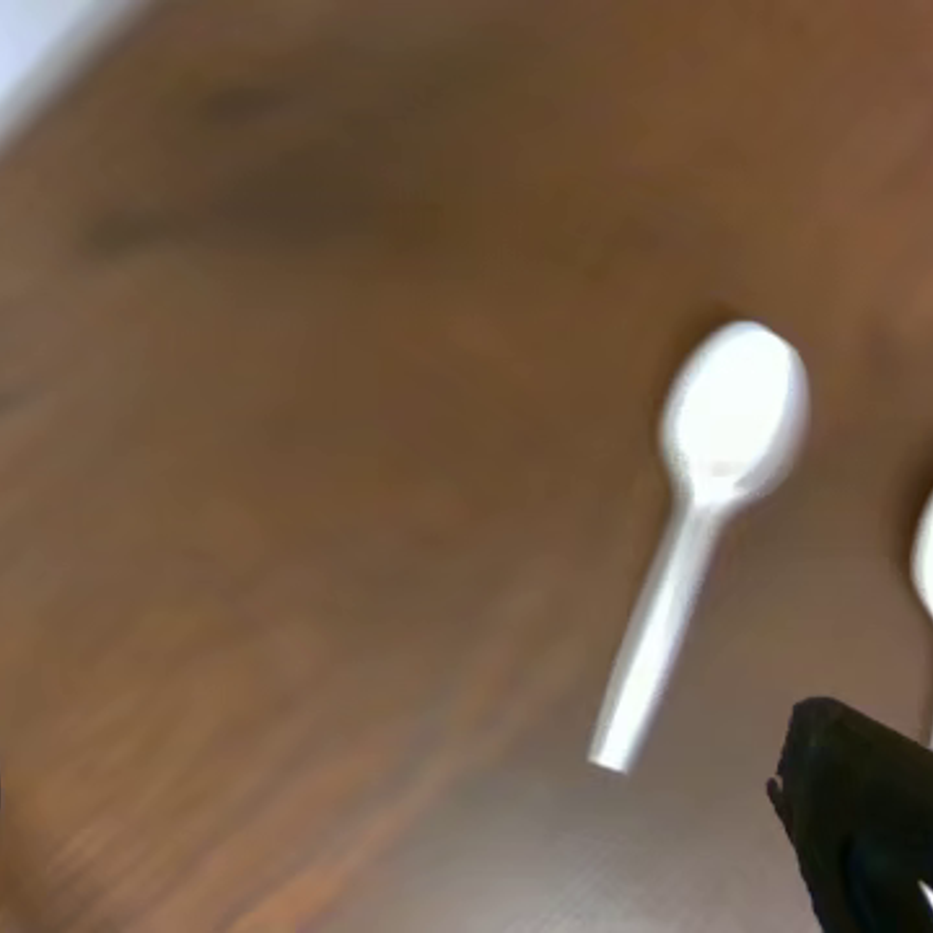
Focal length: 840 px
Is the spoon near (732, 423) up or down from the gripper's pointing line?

down

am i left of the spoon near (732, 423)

yes

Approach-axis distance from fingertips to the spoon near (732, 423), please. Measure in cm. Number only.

22

